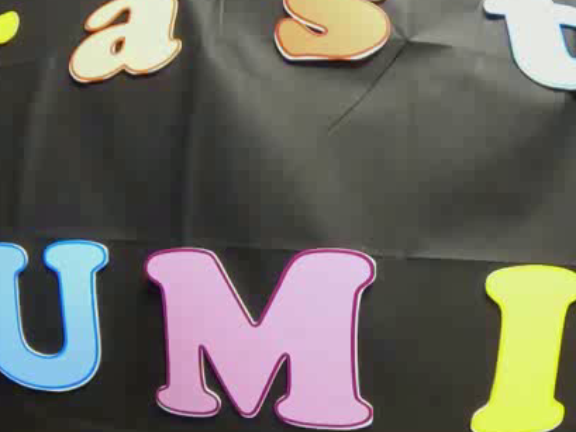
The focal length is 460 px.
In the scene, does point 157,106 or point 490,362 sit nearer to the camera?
point 490,362

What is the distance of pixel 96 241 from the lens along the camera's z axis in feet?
2.319

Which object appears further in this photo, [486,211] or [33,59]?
[33,59]

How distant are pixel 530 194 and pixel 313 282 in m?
0.369

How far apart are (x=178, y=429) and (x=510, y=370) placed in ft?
1.820

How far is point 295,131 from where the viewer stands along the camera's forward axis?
673mm

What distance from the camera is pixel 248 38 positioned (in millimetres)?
709

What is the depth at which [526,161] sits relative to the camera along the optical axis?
63.0 centimetres

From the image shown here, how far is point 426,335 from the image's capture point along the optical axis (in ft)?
2.005

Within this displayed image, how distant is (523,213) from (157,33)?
2.328ft

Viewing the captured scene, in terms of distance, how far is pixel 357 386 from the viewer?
2.010ft

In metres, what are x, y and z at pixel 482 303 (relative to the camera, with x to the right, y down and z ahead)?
(0.286, 0.142, 0.606)

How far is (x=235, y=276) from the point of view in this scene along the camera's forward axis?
657 millimetres

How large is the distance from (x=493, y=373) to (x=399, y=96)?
0.509 metres

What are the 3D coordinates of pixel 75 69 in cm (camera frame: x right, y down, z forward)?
(-40.3, -32.3, 74.4)

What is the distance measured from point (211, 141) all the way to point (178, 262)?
0.217 metres

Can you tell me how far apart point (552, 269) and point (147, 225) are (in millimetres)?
641

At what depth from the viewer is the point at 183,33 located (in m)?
0.722

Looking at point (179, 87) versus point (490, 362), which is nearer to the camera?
point (490, 362)

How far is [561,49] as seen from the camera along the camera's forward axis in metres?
0.666

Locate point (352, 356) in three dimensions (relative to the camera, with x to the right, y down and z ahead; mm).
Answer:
(93, 231, 617)
